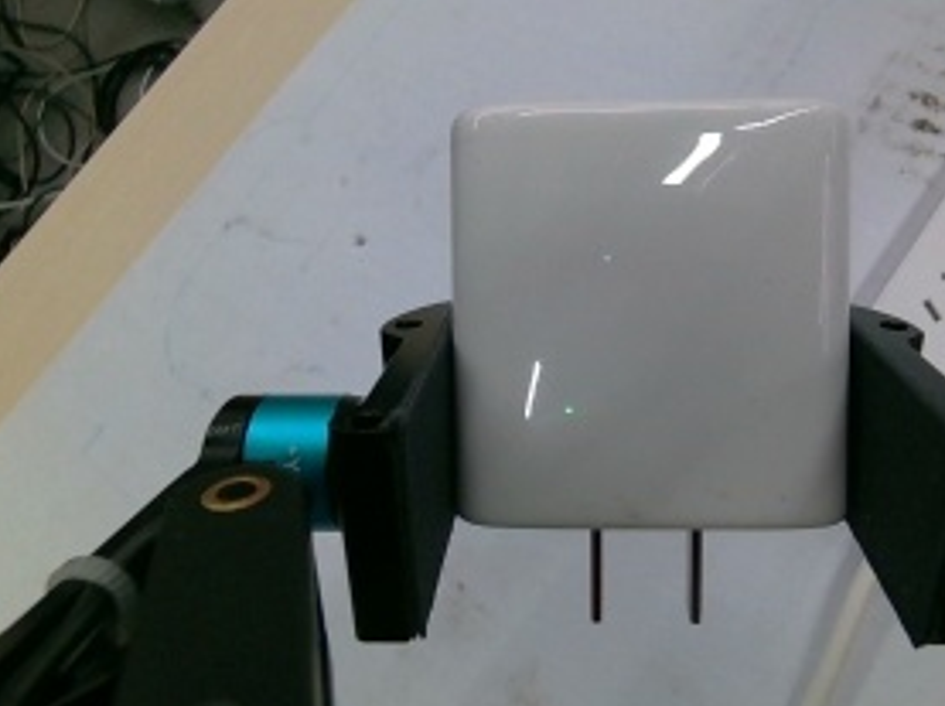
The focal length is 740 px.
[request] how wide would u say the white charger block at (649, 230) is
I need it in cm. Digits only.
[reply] 4.2
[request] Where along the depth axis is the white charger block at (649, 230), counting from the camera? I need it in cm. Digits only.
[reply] 7.6
